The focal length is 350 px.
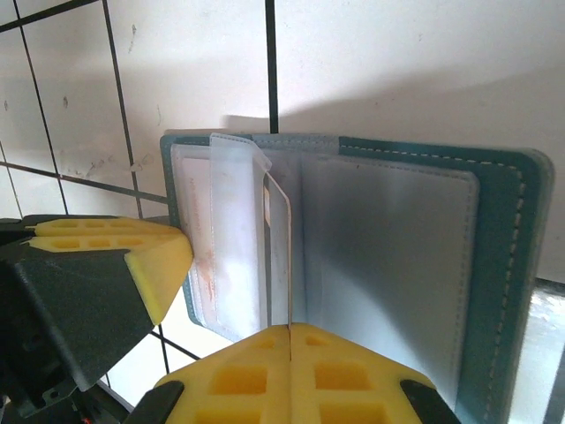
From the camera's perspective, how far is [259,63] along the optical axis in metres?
0.127

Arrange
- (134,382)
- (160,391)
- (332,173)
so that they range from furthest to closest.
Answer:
1. (134,382)
2. (332,173)
3. (160,391)

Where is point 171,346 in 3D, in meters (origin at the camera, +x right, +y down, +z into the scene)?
(-0.072, 0.086, 0.228)

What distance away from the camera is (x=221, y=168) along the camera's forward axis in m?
0.140

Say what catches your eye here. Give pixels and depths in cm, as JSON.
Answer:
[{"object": "raised sleeve", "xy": [281, 256], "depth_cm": 13.4}]

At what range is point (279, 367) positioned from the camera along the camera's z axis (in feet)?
0.223

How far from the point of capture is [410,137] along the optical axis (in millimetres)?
104

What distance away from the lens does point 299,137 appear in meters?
0.124

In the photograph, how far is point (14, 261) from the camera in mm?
114

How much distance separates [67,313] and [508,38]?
0.159 meters

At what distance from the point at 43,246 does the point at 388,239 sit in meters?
0.123

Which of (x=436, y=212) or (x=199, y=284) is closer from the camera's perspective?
(x=436, y=212)

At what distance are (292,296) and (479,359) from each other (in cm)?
6.6

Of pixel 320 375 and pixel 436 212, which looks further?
pixel 436 212

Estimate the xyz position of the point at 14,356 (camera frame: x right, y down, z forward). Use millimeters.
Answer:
(-97, 51, 126)

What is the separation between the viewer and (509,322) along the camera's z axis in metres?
0.097

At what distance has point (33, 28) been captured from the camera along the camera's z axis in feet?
0.702
